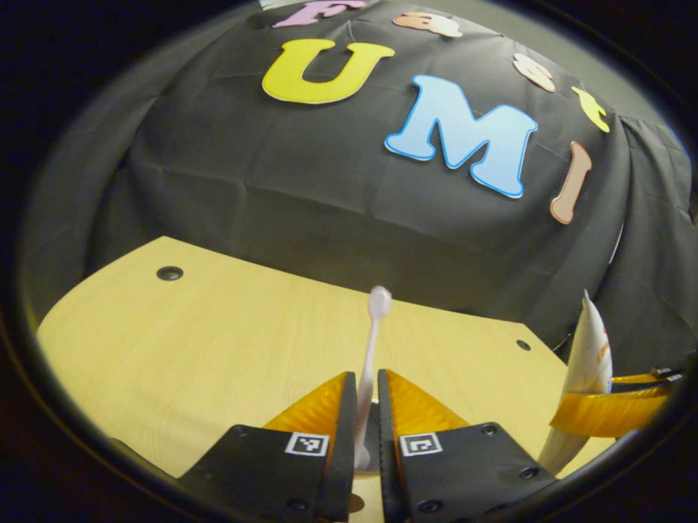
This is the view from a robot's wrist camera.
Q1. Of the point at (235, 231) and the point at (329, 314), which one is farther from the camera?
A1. the point at (235, 231)

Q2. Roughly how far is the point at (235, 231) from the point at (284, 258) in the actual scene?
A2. 15.7 centimetres

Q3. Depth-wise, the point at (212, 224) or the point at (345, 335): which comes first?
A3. the point at (345, 335)

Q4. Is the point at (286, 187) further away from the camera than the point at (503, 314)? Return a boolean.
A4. false

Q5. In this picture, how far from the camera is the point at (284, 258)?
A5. 58.1 centimetres

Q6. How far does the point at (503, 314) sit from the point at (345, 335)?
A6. 55.1 centimetres

